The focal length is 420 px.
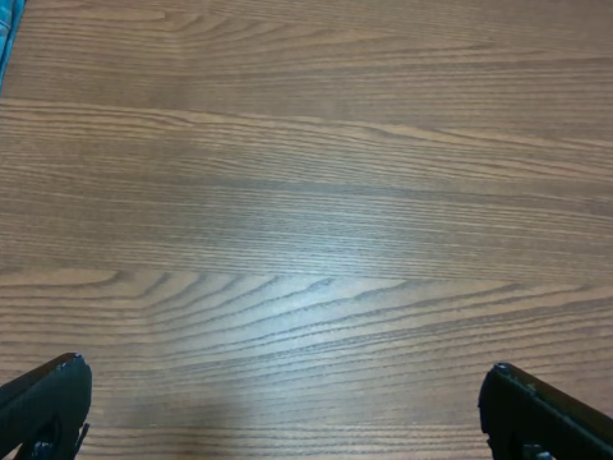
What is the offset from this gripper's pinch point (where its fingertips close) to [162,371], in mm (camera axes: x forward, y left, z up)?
(228, 109, -78)

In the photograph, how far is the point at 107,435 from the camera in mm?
302

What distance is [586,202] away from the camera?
17.40 inches

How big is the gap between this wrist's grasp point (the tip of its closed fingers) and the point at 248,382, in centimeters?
25.5

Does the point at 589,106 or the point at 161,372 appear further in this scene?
the point at 589,106

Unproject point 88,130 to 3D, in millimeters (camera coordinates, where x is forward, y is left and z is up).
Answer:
(376, 203, 92)

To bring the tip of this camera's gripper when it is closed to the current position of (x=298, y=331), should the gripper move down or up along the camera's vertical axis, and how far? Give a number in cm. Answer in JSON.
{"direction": "down", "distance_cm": 5.2}

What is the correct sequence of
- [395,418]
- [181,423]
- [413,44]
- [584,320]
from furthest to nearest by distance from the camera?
[413,44], [584,320], [395,418], [181,423]

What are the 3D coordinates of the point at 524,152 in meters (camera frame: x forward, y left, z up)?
(0.450, -0.231, 0.082)

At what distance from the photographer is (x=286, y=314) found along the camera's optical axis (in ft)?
1.158

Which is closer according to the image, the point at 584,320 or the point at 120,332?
the point at 120,332

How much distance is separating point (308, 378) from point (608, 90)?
19.02 inches

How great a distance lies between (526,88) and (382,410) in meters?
0.387

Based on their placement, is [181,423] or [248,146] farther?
[248,146]

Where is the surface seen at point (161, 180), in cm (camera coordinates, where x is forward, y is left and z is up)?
(37.3, 13.2, 4.5)

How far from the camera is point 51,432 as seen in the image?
8.0 cm

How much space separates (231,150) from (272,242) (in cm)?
9.9

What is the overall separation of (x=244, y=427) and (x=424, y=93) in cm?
37.3

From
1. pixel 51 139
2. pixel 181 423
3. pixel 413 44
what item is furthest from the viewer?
pixel 413 44

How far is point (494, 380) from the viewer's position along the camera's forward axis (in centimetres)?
9.2

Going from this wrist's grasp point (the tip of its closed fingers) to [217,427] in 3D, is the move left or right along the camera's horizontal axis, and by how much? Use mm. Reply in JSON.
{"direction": "left", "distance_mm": 64}

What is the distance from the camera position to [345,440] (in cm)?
32.9

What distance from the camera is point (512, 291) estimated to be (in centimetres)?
39.5

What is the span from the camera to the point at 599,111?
0.487 m

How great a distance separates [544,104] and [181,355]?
1.528ft

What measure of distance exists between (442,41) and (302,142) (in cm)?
22.0

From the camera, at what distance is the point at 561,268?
1.349 feet
